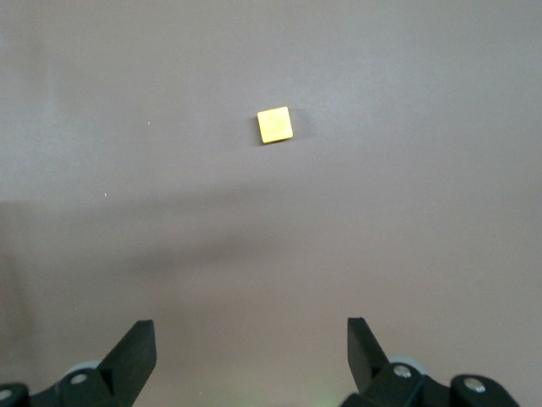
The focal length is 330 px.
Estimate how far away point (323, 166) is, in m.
0.584
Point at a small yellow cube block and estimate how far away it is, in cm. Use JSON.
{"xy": [275, 125], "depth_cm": 52.8}
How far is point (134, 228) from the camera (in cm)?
60.5
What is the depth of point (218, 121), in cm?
57.0
